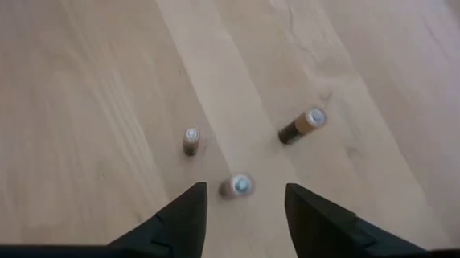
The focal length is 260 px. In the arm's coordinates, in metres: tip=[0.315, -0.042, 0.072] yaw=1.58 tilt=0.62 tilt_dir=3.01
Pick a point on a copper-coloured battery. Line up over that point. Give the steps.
Copper-coloured battery: at (192, 135)
Going straight down, the gripper lands at: (238, 196)
Gap right in the picture ≈ -0.026 m
Gap up in the picture ≈ 0.033 m
Picture right, in the arm's axes = (cos(yaw), sin(yaw)) = (cos(1.58), sin(1.58)) = (-0.009, 1.000)
Picture up, in the arm's axes = (-sin(yaw), cos(yaw)) = (-1.000, -0.009)
Move = gap right * picture right + gap up * picture up = -0.026 * (-0.009, 1.000) + 0.033 * (-1.000, -0.009) = (-0.033, -0.026) m
Target = tip + move = (0.315, -0.042) + (-0.033, -0.026) = (0.282, -0.068) m
Length of the move = sqrt((-0.033)^2 + (-0.026)^2) = 0.042 m
Already lined up (within 0.02 m)? 0.042 >= 0.02, so no
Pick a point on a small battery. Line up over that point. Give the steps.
Small battery: at (310, 120)
Going straight down, the gripper lands at: (238, 196)
Gap right in the picture ≈ 0.042 m
Gap up in the picture ≈ 0.044 m
Picture right, in the arm's axes = (cos(yaw), sin(yaw)) = (cos(1.58), sin(1.58)) = (-0.009, 1.000)
Picture up, in the arm's axes = (-sin(yaw), cos(yaw)) = (-1.000, -0.009)
Move = gap right * picture right + gap up * picture up = 0.042 * (-0.009, 1.000) + 0.044 * (-1.000, -0.009) = (-0.044, 0.042) m
Target = tip + move = (0.315, -0.042) + (-0.044, 0.042) = (0.271, 0.000) m
Length of the move = sqrt((-0.044)^2 + 0.042^2) = 0.061 m
Already lined up (within 0.02 m)? 0.061 >= 0.02, so no
